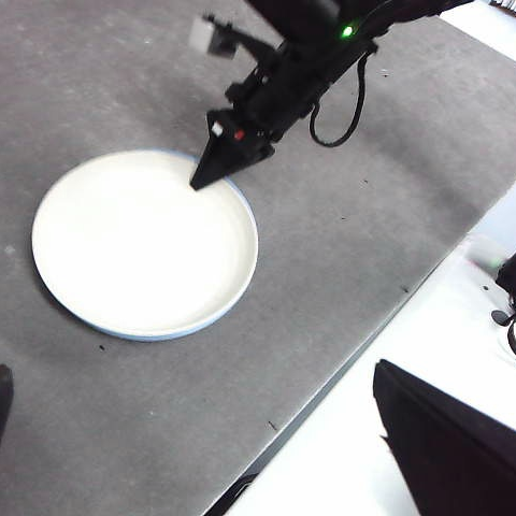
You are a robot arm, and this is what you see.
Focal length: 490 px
### I'm wondering whether the white plate is less wide than 10 centimeters. Write 1 for yes and 0 for no.
0

